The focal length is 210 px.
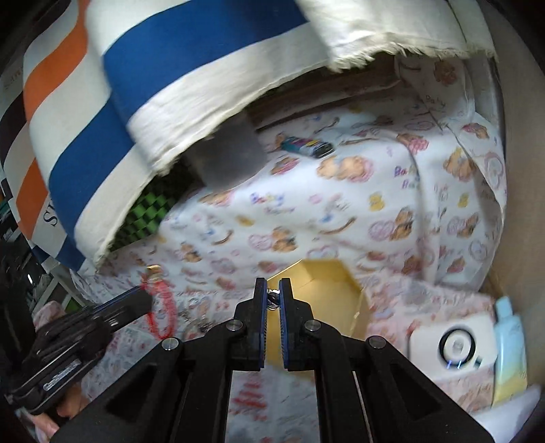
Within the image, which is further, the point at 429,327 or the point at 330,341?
the point at 429,327

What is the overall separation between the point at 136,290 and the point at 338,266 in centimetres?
20.1

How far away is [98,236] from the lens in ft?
0.562

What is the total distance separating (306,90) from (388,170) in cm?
17.6

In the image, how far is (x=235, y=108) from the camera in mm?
135

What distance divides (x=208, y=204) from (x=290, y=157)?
3.87 inches

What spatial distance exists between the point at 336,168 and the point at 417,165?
0.238 feet

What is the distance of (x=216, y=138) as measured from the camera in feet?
0.609

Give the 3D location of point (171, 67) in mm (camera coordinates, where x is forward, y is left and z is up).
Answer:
(96, 68, 109)

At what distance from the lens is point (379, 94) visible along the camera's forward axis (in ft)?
0.659

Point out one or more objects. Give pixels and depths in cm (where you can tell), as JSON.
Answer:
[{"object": "pale blue bottle", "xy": [508, 334]}, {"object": "blurred red bracelet", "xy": [167, 305]}, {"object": "lighter", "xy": [307, 145], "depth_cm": 19.0}, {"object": "open yellow box", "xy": [324, 286], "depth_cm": 23.7}]

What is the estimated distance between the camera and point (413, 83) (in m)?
0.169

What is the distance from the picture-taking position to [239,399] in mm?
166

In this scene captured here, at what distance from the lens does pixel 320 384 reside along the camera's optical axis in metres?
0.053

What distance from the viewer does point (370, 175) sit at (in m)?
0.159

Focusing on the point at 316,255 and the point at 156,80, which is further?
the point at 316,255

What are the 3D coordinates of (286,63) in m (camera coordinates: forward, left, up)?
(0.140, -0.013, 0.146)

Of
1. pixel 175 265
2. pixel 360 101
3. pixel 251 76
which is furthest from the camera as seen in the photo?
pixel 175 265
